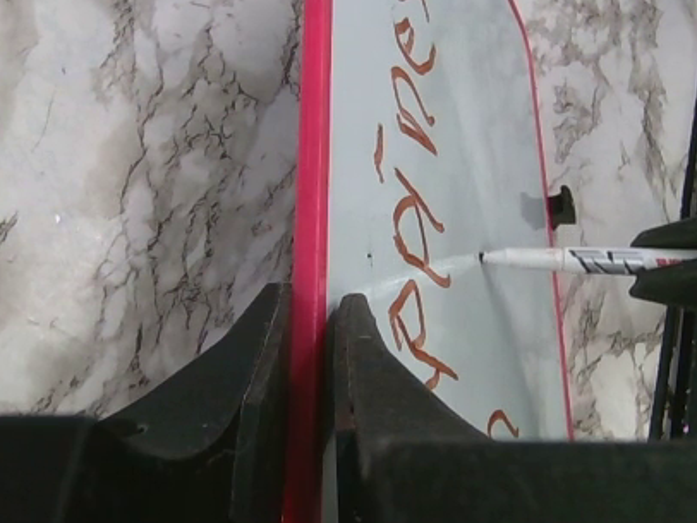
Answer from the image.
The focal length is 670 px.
> The point at (589, 122) and the point at (205, 359): which of them is farther from the lens?
the point at (589, 122)
> The point at (560, 379) — depth, in cm?
36.1 centimeters
> What's the z-distance of the point at (496, 189) from the camera, in cm?
29.9 centimeters
> Distance of the point at (261, 54) from the lens, in cm?
37.8 centimeters
> Find the depth of the point at (327, 60). In cm, please.
16.0 centimeters
> How far off is the point at (620, 119) from whoever took this picture, in cm?
51.0 centimeters
